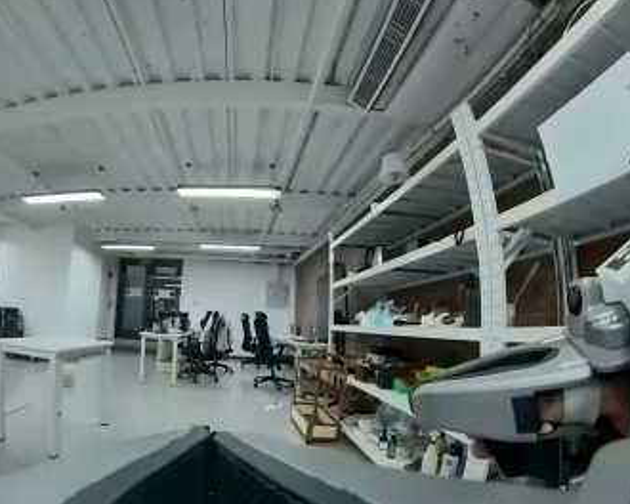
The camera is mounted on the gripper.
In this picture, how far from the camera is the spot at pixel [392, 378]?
The spot at pixel [392, 378] sits about 1.99 metres away.

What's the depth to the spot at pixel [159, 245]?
Close to 4.87 metres.

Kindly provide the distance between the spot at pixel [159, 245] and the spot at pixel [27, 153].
Best guess: 2.91 metres.

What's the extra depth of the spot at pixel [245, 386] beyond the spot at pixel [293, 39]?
The spot at pixel [245, 386] sits 2.15 metres further back.

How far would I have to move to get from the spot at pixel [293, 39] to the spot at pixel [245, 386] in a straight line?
They're about 4.25 metres apart.

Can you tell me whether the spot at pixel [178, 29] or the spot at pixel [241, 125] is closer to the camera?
The spot at pixel [178, 29] is closer to the camera.

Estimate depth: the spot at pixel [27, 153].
The camera is 2.23 metres from the spot at pixel [27, 153].

